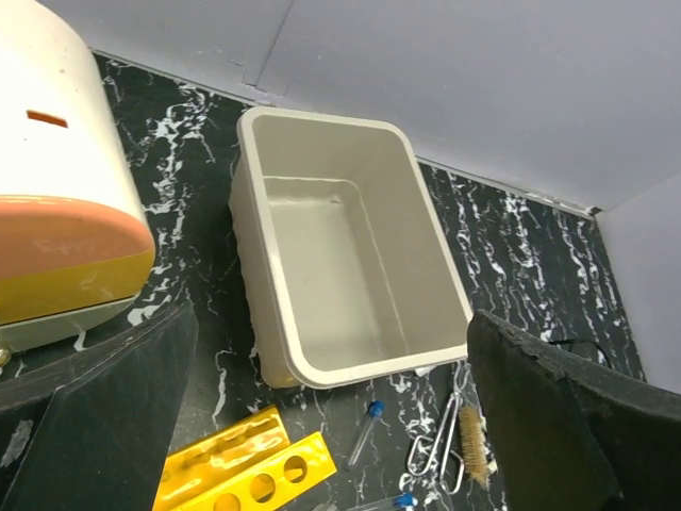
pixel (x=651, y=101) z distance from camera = 0.729 m.
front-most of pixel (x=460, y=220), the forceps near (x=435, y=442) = The forceps near (x=435, y=442).
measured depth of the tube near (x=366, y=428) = 0.532 m.
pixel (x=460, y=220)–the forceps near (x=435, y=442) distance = 0.365 m.
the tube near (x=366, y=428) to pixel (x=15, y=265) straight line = 0.396 m.
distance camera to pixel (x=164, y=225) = 0.528 m.
